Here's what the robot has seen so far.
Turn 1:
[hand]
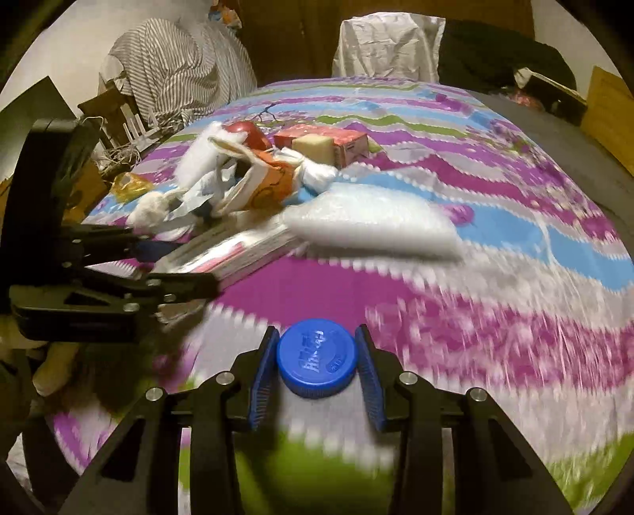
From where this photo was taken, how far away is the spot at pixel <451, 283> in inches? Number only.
5.9
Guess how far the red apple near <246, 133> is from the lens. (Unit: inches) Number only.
9.6
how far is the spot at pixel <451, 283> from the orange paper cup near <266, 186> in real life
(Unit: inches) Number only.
5.9
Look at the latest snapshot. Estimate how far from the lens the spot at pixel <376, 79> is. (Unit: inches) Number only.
29.6
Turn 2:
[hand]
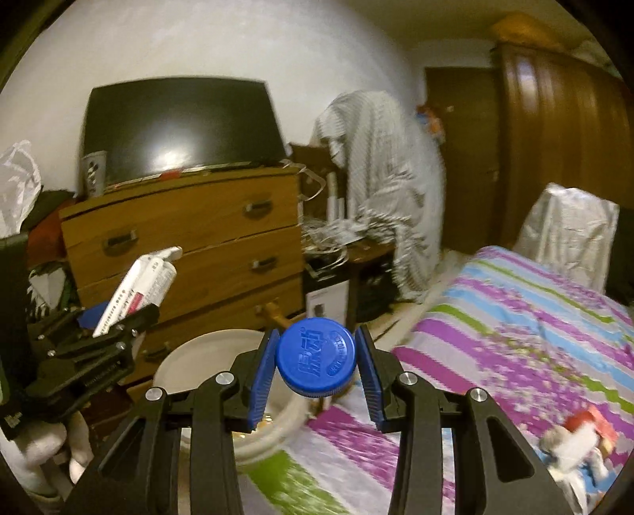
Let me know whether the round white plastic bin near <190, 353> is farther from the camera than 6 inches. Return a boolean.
true
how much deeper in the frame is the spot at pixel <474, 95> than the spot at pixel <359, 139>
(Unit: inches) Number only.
14.5
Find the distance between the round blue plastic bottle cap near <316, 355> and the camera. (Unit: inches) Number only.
4.0
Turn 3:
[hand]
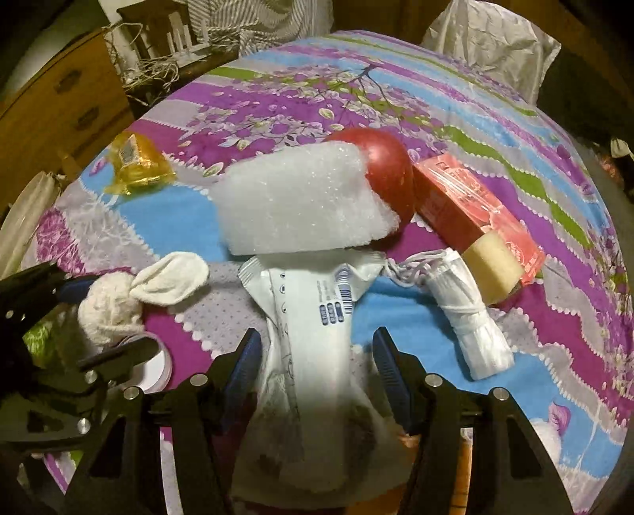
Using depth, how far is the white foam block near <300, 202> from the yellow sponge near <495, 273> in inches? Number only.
4.9
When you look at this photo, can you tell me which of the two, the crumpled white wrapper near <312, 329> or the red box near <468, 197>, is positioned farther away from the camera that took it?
red box
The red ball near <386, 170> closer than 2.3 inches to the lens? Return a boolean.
false
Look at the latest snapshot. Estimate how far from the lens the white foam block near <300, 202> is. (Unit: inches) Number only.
4.6
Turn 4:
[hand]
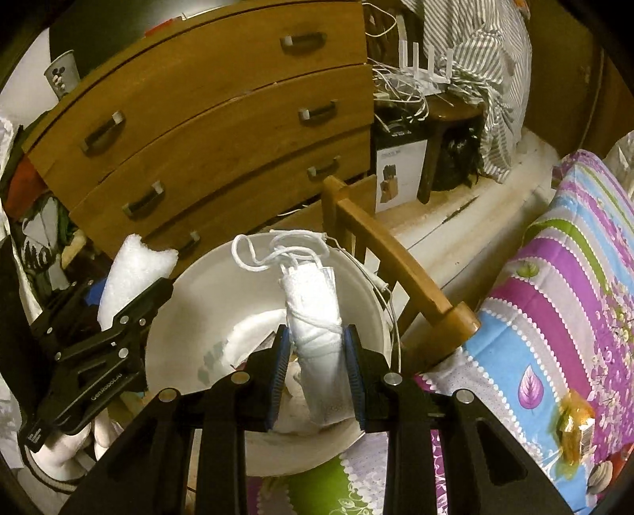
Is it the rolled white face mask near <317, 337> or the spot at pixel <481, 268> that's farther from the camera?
spot at pixel <481, 268>
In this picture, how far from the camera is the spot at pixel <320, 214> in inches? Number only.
29.8
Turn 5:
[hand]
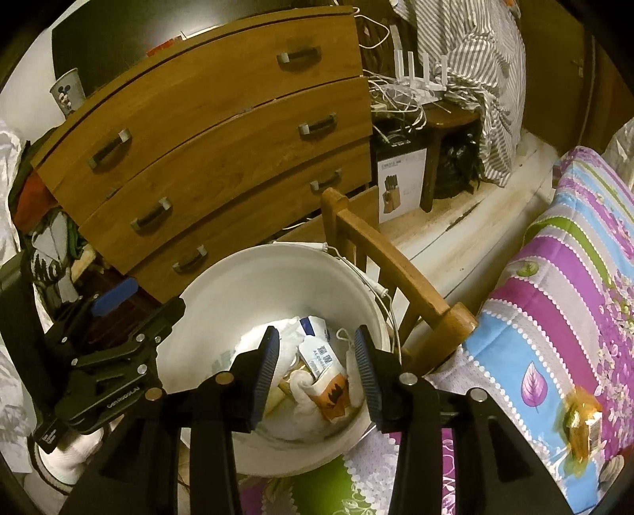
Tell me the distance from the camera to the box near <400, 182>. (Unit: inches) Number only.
32.7
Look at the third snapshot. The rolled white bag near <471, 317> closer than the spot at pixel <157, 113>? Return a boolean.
true
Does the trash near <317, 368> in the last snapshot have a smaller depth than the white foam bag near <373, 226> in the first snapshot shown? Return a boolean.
false
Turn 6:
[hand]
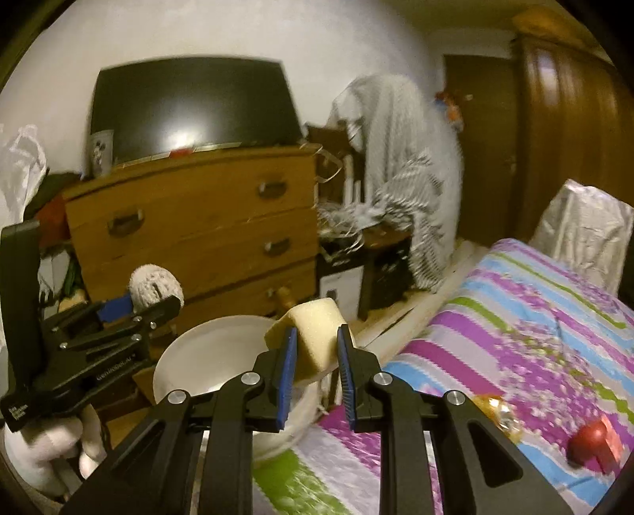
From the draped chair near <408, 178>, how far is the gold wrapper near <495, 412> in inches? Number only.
46.6
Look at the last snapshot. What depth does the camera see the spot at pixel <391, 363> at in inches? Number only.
15.5
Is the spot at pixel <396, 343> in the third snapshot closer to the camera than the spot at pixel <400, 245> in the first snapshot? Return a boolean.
true
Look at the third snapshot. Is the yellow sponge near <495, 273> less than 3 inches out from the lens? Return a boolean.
false
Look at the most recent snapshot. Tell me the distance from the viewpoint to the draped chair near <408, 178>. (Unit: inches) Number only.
45.7
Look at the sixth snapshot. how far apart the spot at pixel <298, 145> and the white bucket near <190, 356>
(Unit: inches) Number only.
29.6
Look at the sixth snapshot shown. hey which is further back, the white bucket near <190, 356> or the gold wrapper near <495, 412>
white bucket
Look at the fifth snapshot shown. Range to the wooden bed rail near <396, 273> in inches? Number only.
10.1
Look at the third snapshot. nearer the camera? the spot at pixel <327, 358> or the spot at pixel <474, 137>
spot at pixel <327, 358>
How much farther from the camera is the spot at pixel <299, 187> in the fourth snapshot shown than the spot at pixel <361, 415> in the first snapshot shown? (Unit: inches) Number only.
21.8
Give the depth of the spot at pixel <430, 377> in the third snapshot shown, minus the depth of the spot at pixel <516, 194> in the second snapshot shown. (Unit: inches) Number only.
-51.4
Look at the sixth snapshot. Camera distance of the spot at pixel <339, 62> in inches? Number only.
41.7
